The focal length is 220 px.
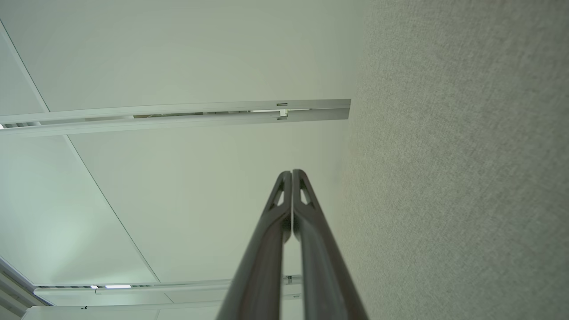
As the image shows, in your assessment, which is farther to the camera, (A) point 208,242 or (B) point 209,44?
(A) point 208,242

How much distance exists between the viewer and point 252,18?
581 millimetres

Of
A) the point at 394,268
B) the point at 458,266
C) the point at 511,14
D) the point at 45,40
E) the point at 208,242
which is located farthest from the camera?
the point at 208,242

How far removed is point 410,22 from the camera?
0.200 metres

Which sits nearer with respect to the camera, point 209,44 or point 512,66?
point 512,66

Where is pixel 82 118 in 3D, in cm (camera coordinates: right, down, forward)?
(-66.0, -13.3, 69.4)

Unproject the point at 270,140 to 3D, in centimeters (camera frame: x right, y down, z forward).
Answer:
(-4.9, -6.5, 79.3)

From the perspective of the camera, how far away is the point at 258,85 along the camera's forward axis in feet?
2.235

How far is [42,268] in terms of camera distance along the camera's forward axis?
1132 millimetres

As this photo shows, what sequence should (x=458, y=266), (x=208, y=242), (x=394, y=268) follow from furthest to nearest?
(x=208, y=242) > (x=394, y=268) > (x=458, y=266)

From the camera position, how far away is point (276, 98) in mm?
707

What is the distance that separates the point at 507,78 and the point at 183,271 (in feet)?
4.725

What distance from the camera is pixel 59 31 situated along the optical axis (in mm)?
574

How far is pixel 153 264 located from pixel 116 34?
1.095 metres

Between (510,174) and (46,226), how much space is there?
4.956 ft

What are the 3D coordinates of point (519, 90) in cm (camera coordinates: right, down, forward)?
(12.7, -3.7, 11.2)

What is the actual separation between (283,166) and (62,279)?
4.937 feet

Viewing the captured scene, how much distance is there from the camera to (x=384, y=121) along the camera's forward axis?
0.839ft

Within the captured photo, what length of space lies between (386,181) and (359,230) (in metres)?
0.128

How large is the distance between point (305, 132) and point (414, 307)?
2.043 ft

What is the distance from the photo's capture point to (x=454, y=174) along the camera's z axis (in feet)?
0.522

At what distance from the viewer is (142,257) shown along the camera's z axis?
1.109 metres

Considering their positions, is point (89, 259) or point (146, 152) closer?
point (146, 152)
